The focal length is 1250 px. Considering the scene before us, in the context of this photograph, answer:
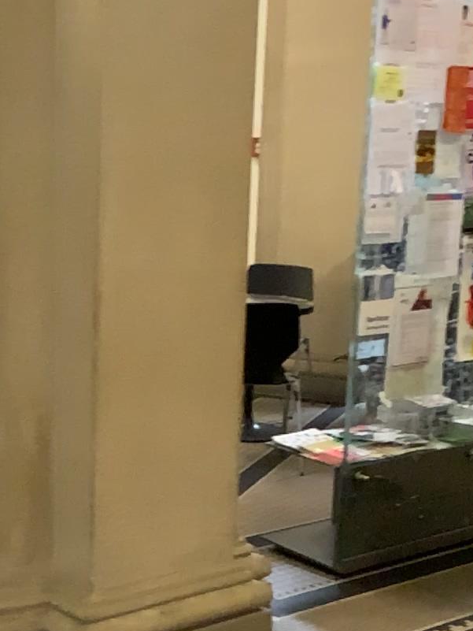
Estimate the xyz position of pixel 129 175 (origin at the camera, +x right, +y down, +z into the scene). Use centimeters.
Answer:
(-29, -37, 336)

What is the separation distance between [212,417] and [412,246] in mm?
1242

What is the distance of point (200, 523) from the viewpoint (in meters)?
3.69

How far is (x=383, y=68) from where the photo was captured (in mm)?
4336

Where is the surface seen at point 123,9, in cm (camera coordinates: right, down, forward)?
(-29, -78, 327)

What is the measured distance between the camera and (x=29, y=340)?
344 cm

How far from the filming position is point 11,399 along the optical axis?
345cm

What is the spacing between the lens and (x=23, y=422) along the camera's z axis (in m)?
3.47

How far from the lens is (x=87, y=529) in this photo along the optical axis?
11.3 ft

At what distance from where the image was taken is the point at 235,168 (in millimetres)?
3563

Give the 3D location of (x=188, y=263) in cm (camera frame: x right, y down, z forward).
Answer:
(-13, -14, 352)

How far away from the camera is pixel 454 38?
4506mm

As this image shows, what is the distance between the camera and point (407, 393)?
4.61 metres
